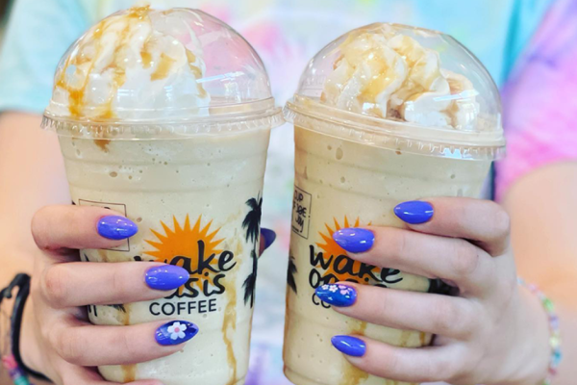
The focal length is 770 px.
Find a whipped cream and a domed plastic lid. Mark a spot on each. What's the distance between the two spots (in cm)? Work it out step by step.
Whipped cream: pixel (132, 69), depth ≈ 32.4 cm
Domed plastic lid: pixel (160, 79), depth ≈ 32.4 cm
Offset in the image plane ≈ 1.2 cm
Depth offset = 32.4 - 32.4 = 0.0 cm
Total distance = sqrt(offset in the image plane^2 + depth offset^2) = sqrt(1.2^2 + 0.0^2) = 1.2 cm
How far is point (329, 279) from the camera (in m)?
0.358
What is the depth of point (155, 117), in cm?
32.5
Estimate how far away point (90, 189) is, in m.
0.339
